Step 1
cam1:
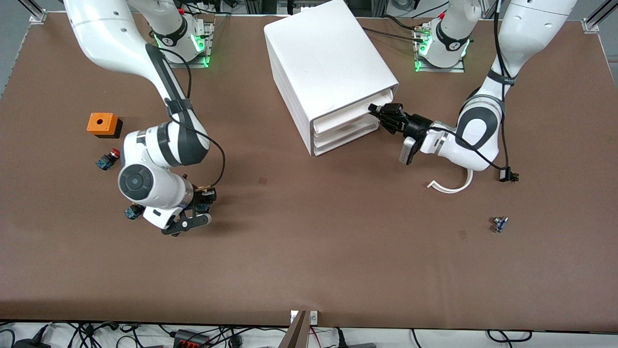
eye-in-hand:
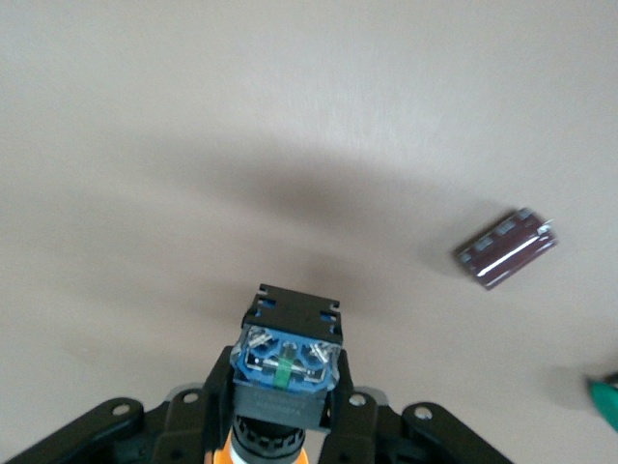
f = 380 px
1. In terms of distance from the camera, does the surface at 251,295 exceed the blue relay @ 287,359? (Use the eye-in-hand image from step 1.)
Yes.
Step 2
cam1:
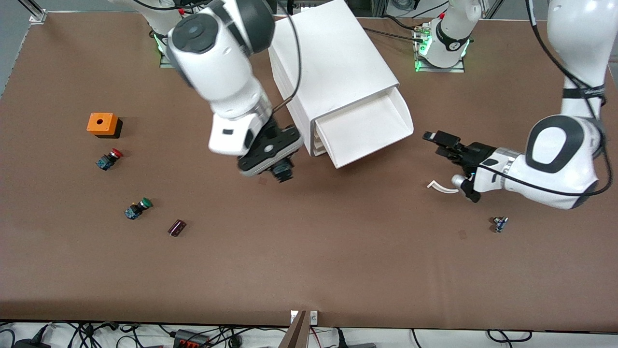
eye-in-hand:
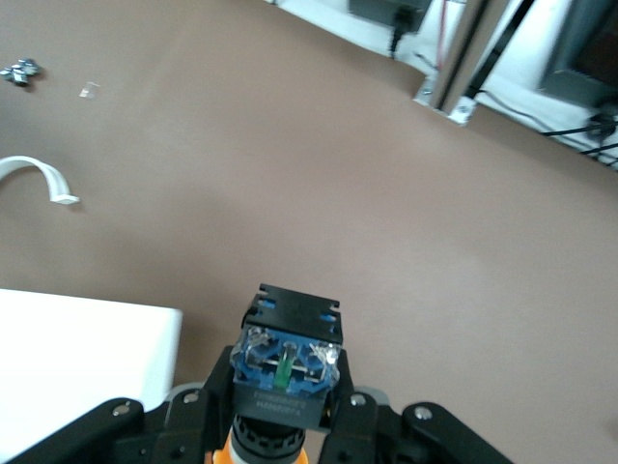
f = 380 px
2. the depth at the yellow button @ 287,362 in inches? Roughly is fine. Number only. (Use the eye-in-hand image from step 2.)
5
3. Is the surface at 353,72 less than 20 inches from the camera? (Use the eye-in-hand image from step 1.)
Yes.
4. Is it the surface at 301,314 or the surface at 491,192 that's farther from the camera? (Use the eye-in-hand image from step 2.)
surface at 491,192
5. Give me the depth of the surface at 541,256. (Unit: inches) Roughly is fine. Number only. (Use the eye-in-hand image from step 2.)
20
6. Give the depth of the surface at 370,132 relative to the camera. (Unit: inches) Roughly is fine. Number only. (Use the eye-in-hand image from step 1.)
10
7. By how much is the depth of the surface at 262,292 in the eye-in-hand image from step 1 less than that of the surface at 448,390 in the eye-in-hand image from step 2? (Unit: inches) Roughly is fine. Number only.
13
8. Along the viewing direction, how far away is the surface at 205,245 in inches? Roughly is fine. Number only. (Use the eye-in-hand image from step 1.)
10
